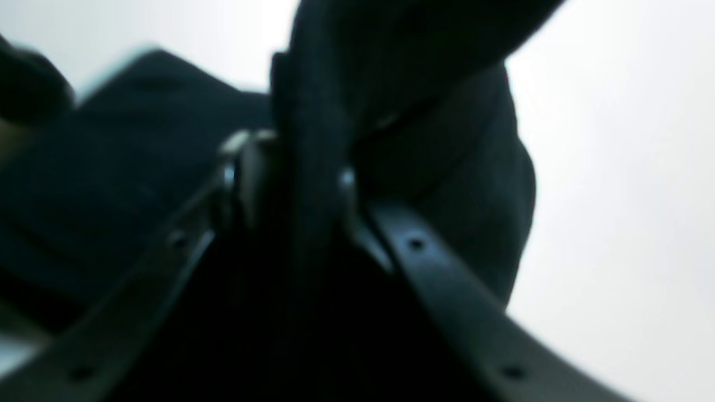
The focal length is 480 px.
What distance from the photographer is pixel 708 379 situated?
9.21 inches

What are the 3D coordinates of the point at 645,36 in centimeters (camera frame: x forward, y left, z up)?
(33.6, -18.5, 10.6)

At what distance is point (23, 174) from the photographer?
0.731 feet

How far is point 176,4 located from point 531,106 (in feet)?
0.757

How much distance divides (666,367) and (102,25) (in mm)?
357

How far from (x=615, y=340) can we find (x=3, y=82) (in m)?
0.323

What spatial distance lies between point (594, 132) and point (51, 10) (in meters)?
0.341

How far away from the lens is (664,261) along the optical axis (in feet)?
0.853

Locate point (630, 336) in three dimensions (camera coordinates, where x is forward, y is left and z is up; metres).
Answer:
(0.238, -0.125, -0.063)

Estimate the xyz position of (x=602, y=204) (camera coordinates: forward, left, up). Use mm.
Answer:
(271, -128, -2)

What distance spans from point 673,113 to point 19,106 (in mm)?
372

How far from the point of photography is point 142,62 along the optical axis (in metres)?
0.275

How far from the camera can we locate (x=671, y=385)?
23.0cm

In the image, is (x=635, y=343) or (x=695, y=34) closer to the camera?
(x=635, y=343)

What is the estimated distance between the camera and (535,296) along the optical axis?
0.790 ft

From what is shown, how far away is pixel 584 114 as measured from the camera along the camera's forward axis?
0.980 ft

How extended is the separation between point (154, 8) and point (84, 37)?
4.8cm

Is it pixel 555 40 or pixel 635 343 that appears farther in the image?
pixel 555 40

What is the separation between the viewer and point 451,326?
0.211 feet

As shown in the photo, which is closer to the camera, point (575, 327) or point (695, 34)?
point (575, 327)

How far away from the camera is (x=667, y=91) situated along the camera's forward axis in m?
0.316
